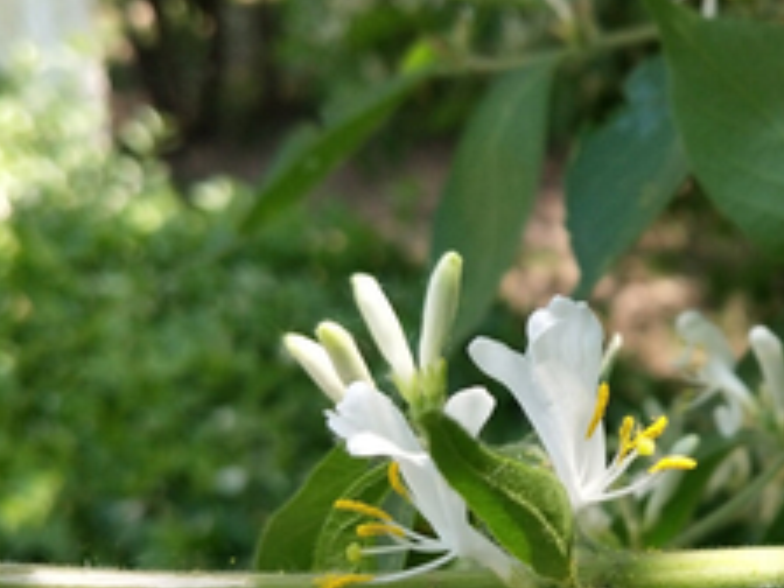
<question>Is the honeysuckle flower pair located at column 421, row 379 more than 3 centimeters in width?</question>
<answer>yep</answer>
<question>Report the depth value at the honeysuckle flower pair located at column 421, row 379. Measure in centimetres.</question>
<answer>23.1 centimeters</answer>
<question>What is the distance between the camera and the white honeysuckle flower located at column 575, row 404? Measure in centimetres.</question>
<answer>23.2 centimeters</answer>
